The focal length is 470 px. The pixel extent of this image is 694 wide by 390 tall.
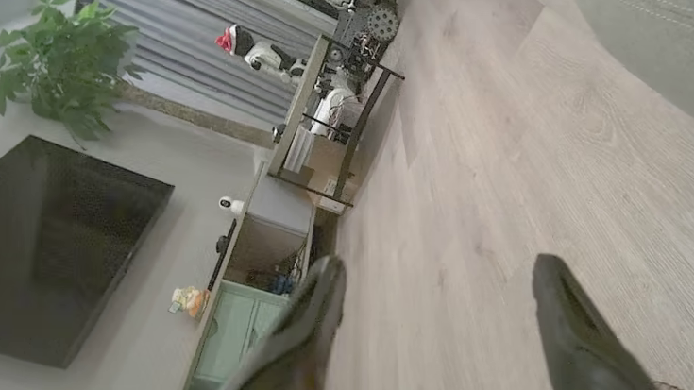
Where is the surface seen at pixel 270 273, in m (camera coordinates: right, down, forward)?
(-0.391, 0.419, 2.624)

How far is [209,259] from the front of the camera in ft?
9.020

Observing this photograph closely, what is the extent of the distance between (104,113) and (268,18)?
1.358 metres

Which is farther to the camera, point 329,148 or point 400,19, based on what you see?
point 400,19

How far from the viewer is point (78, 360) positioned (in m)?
2.154

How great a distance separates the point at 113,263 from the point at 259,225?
0.722 metres

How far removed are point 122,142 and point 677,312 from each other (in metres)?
3.453

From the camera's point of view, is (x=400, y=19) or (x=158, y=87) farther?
(x=158, y=87)

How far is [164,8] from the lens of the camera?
3.924m

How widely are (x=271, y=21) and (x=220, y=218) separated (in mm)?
1729

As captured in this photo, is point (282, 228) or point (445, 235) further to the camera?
point (282, 228)

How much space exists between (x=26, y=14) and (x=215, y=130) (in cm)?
190.8

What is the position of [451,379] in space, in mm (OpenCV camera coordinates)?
(227, 402, 1003)

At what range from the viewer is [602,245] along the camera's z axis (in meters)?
0.694

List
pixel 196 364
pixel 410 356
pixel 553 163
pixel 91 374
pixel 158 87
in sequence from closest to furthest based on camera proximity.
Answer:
pixel 553 163
pixel 410 356
pixel 196 364
pixel 91 374
pixel 158 87

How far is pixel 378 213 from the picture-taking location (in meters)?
2.027

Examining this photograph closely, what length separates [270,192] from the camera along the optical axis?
8.640 feet

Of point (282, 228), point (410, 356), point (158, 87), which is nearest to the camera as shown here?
point (410, 356)

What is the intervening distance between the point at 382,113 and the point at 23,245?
6.105 ft

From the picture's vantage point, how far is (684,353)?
504mm

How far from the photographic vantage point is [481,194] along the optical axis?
1.167m

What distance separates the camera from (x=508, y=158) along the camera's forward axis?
1099mm

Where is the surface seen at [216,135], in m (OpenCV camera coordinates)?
(-0.931, -0.434, 3.696)
